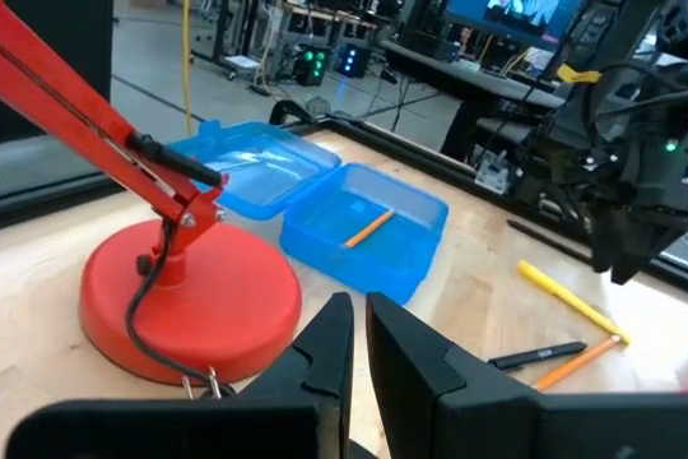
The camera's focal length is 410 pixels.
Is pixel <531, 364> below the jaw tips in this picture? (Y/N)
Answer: Y
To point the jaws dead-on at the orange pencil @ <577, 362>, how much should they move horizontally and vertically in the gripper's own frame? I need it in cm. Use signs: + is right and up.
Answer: (22.2, -17.7)
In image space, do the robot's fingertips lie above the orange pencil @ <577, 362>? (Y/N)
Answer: Y
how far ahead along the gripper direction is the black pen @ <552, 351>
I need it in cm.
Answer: 20.8
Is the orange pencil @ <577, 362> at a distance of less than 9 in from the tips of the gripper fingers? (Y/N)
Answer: N
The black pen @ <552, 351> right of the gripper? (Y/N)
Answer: Y
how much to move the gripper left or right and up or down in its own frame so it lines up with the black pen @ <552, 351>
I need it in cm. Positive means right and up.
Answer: (19.7, -16.5)
